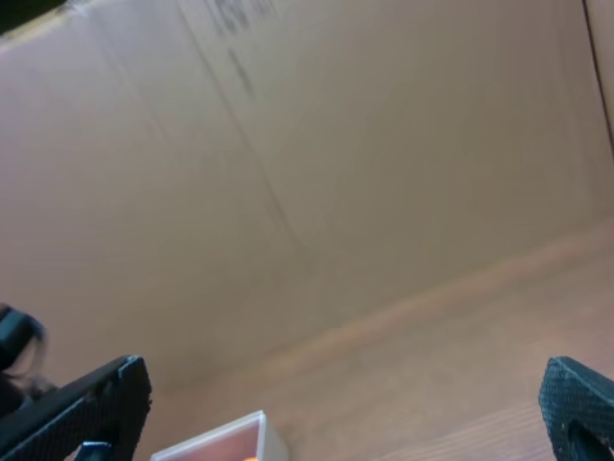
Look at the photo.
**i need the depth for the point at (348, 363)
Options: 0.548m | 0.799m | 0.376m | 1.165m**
0.799m

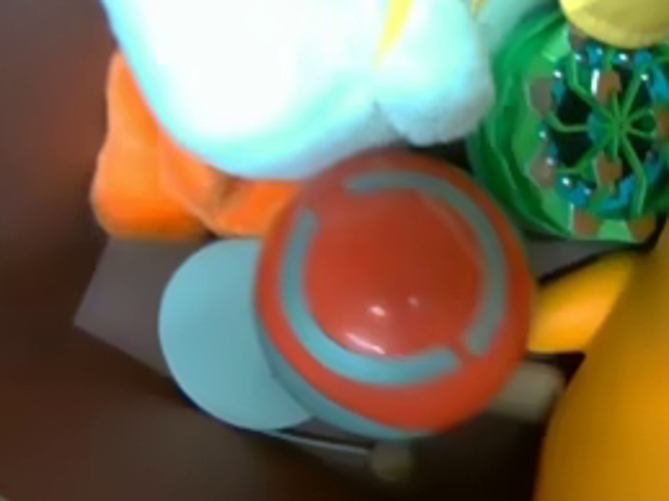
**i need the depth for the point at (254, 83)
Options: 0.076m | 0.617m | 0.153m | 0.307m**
0.153m

